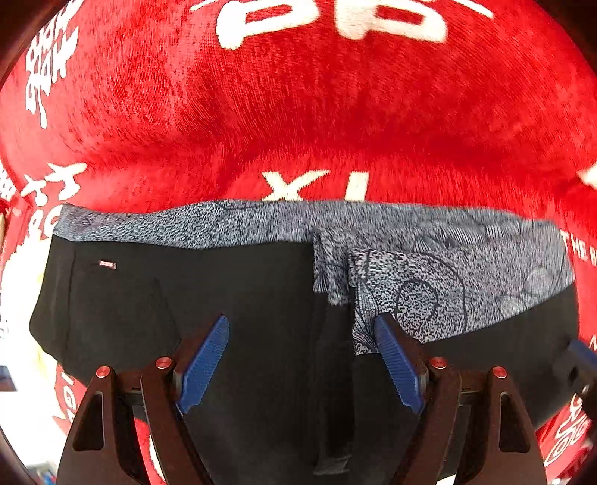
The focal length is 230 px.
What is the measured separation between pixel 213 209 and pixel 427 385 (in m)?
0.17

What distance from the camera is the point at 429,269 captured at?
0.12m

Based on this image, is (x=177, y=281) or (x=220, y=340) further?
(x=177, y=281)

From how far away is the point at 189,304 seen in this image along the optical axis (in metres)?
0.15

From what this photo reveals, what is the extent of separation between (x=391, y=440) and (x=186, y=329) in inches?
6.02

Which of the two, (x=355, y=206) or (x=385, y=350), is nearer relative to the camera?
(x=385, y=350)

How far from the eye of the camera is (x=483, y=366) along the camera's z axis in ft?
0.33

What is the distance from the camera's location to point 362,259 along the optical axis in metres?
0.12

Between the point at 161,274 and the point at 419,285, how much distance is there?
184 mm

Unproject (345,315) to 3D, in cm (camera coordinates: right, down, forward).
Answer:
(2.7, 3.6, 12.8)

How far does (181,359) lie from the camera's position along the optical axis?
0.245ft

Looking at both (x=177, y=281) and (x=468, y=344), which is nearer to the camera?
(x=468, y=344)

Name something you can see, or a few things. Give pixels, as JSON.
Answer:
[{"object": "grey patterned band", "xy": [440, 261]}]

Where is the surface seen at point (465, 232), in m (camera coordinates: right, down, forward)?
(0.117, -0.014, 0.132)

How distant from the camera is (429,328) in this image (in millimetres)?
115

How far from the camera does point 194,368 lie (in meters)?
0.07

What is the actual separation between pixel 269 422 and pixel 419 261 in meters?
0.13

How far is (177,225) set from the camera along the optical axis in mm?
167
